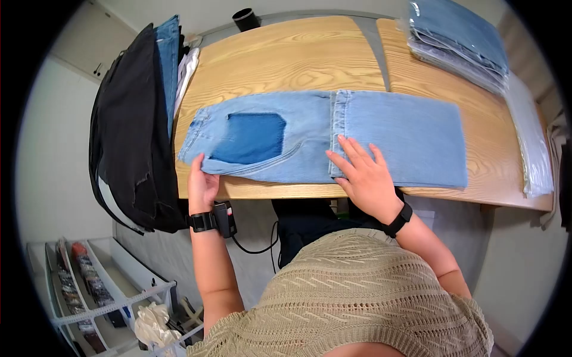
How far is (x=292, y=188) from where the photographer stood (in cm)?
37.5

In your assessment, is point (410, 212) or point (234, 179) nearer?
point (410, 212)

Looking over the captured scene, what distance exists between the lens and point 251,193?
0.394m

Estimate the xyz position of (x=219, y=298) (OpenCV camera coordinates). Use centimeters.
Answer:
(-14.9, 22.3, 28.7)

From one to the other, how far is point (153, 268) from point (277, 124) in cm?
196.8

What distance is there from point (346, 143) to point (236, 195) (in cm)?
25.9

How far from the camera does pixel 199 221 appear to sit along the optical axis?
0.314 metres

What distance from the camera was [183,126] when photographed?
0.456 metres

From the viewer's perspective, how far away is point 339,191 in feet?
1.179

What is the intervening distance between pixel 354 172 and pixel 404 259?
6.59 inches

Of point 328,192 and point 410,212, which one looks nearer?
point 410,212

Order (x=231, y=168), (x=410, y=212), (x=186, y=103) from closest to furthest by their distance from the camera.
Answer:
(x=410, y=212) < (x=231, y=168) < (x=186, y=103)

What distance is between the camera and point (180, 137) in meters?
0.456

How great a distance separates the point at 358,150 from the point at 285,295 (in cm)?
26.6

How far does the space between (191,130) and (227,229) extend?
10.07 inches

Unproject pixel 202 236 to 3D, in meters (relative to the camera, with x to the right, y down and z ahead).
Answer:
(-0.179, 0.097, 0.308)

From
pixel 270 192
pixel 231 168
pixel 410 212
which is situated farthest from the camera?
pixel 270 192

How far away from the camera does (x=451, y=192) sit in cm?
28.9

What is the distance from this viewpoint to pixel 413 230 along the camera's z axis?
257 mm

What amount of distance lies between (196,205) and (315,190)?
0.239m

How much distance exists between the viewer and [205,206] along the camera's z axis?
12.90 inches

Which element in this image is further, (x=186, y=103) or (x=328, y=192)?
(x=186, y=103)

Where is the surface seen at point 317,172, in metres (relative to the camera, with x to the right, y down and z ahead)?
(0.041, -0.026, 0.349)
